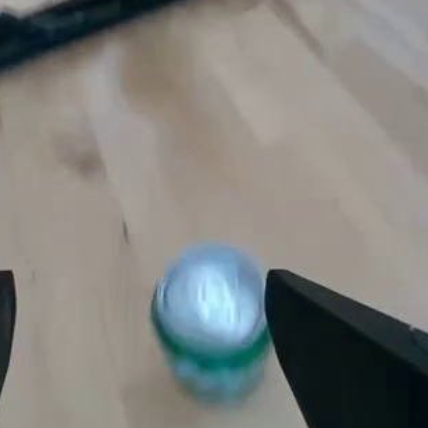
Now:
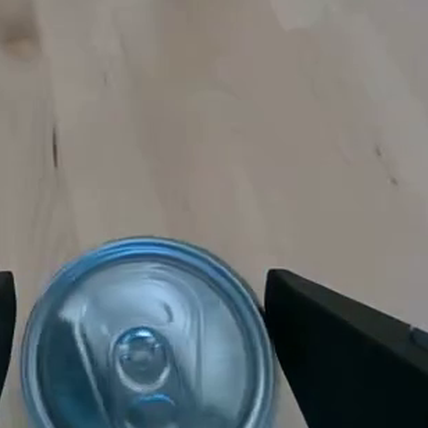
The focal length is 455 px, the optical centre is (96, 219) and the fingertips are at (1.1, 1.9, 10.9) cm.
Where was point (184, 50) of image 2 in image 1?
[201, 163]
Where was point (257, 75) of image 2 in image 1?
[250, 172]
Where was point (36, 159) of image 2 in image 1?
[113, 240]
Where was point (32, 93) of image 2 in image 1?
[104, 200]
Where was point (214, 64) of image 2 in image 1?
[222, 169]
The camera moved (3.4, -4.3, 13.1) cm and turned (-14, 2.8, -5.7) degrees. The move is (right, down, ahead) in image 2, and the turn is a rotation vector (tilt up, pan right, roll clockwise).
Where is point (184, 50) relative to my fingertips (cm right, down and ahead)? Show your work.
Match in image 1: (201, 163)
Lens distortion: small
Without the rotation = (201, 163) rotated by (14, -2.8, 5.7) degrees = (194, 56)
Parallax in x = 194 - 184 = 10 px
Pixels from centre = 194 - 96 = 98 px
Depth = (focal length * move right - pixels from centre * move ahead) / parallax = (455 * 3.4 - 98 * 13.1) / 10 = (1547 - 1283.8) / 10 = 263.2 / 10 = 26.3 cm
Right of the camera = (x - centre x) * depth / focal length = (184 - 96) * 26.3 / 455 = 5.1 cm
Down from the camera = (y - centre y) * depth / focal length = (50 - 219) * 26.3 / 455 = -9.8 cm
Offset = (right, down, depth) - fingertips = (5.1, -9.8, 26.3) - (1.1, 1.9, 10.9) = (4.0, -11.7, 15.4) cm
Between the fingers? no
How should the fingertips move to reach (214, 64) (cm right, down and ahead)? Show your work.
Match in image 1: (222, 169)
Lens distortion: small
Without the rotation = (222, 169) rotated by (14, -2.8, 5.7) degrees = (215, 65)
Parallax in x = 215 - 214 = 1 px, too small to triangulate
Depth by eye ~ 26.3 cm
Right of the camera = (x - centre x) * depth / focal length = (214 - 96) * 26.3 / 455 = 6.8 cm
Down from the camera = (y - centre y) * depth / focal length = (64 - 219) * 26.3 / 455 = -9.0 cm
Offset = (right, down, depth) - fingertips = (6.8, -9.0, 26.3) - (1.1, 1.9, 10.9) = (5.7, -10.9, 15.4) cm
Between the fingers? no
